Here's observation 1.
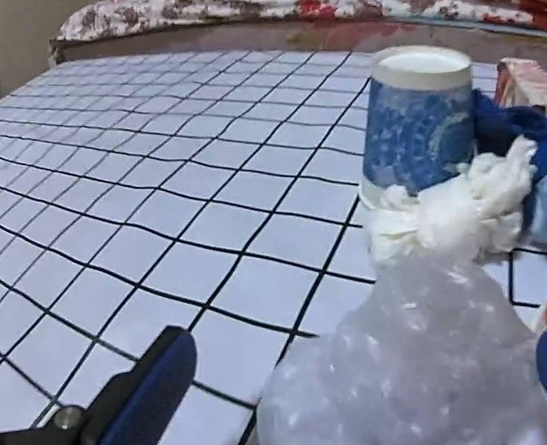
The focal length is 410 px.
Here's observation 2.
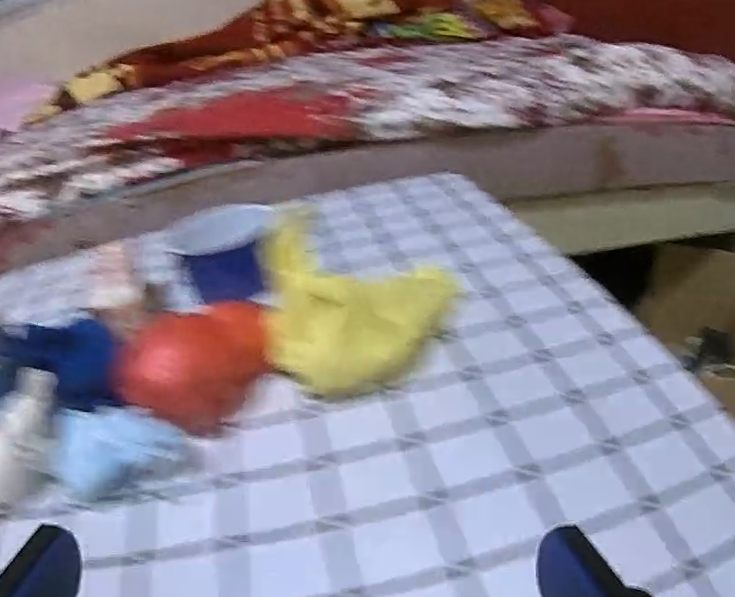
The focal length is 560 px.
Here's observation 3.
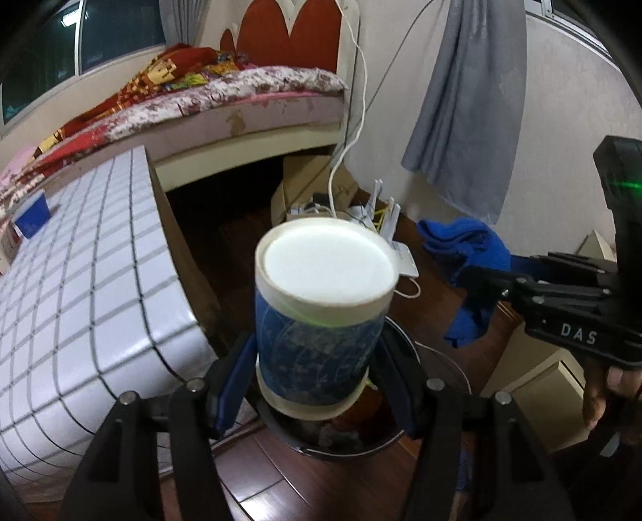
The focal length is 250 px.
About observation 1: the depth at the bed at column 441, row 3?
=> The camera is 45.7 centimeters from the bed at column 441, row 3.
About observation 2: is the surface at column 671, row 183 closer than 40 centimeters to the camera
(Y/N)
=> N
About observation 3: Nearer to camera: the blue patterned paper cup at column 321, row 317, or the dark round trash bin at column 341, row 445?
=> The blue patterned paper cup is in front.
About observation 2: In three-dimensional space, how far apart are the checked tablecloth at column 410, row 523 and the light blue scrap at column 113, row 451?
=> roughly 14.7 centimeters
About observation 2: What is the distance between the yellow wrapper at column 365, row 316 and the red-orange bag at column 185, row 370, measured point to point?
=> That's roughly 9.7 centimeters.
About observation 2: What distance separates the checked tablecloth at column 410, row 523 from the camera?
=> About 22.2 centimeters from the camera.
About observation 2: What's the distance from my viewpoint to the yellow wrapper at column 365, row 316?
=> Roughly 29.1 centimeters from the viewpoint.
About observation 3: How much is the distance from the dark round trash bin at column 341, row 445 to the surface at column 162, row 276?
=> I get 41.3 centimeters.
